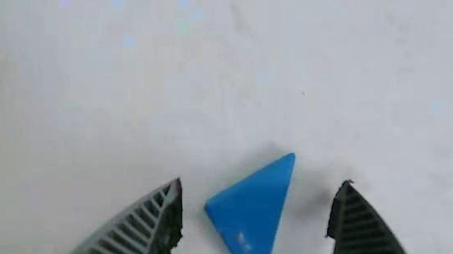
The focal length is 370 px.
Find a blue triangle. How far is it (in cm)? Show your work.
Position in the image: (244, 212)
Edges: (205, 205), (278, 224)
Size in the image = sqrt((278 - 205)^2 + (224 - 205)^2) = 75 px
Actual size ≈ 2.3 cm
Depth = focal length * actual size / size in the image = 370 * 2.3 / 75 = 11.3 cm
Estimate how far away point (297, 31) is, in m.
0.116
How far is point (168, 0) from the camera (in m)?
0.116
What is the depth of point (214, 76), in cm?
11.7
